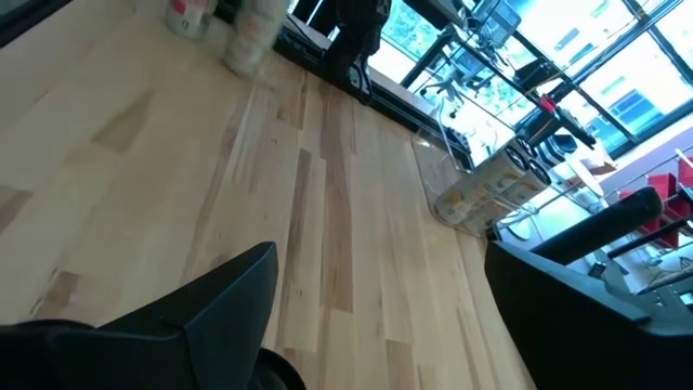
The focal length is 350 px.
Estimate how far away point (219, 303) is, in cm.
6.9
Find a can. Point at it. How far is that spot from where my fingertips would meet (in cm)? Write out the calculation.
Where the fingertips would meet: at (387, 256), depth ≈ 10.9 cm
Can: at (196, 21), depth ≈ 48.9 cm
Forward = object depth - fingertip depth = 48.9 - 10.9 = 38.0 cm
Right of the fingertips ≈ -23.0 cm
Down from the fingertips ≈ -26.3 cm
Straight-line distance = √(forward² + right² + down²) = √(38.0² + (-23.0)² + (-26.3)²) = 51.6 cm
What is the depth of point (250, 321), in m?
0.084
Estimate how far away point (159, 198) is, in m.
0.338
